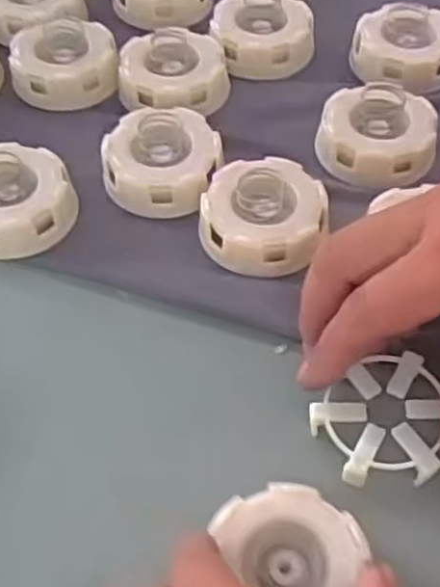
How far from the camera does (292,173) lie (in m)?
0.359

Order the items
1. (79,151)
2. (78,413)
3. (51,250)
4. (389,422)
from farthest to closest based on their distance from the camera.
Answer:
1. (79,151)
2. (51,250)
3. (78,413)
4. (389,422)

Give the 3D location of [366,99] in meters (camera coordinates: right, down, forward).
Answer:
(0.077, -0.101, 0.388)

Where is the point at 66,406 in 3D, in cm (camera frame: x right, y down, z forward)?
(-6.9, 5.1, 31.7)

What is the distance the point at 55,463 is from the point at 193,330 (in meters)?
0.086

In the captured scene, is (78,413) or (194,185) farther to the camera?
(194,185)

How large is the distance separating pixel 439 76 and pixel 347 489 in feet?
0.835

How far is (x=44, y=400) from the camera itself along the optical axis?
0.318m

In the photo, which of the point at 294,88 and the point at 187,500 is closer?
the point at 187,500

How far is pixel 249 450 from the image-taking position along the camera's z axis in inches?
11.81

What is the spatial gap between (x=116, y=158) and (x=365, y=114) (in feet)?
0.434

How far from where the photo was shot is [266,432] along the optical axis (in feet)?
0.993

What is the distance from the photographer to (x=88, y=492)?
293 millimetres

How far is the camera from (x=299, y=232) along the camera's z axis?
13.35 inches

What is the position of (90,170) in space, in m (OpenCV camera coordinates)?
(-0.068, -0.064, 0.386)

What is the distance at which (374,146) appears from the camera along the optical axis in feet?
1.224

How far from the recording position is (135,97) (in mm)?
408

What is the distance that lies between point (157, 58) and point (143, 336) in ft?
0.558

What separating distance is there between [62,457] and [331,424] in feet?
0.381

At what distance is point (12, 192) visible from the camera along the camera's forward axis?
357 mm

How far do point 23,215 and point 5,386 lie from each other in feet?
0.267

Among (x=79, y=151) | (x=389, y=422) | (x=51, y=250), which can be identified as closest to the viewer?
(x=389, y=422)
